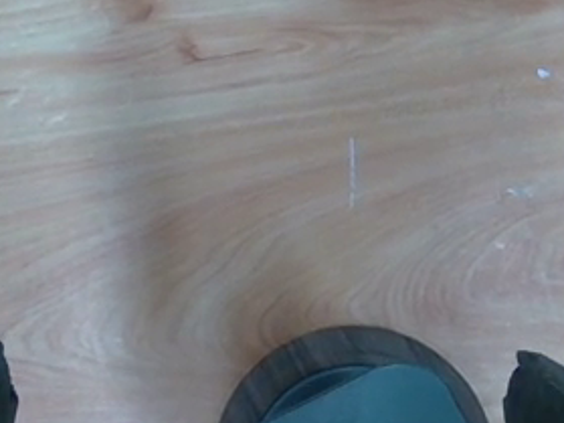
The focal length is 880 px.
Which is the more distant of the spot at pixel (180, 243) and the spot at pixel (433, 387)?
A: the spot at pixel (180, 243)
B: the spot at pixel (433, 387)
A
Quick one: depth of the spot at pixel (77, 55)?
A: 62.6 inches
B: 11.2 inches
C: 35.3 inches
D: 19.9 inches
B
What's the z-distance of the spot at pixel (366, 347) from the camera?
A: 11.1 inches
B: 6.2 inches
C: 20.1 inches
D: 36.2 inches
A
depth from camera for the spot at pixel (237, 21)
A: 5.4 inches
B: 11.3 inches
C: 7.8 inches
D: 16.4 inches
B
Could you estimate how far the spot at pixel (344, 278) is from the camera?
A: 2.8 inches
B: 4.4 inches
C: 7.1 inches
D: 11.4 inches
D
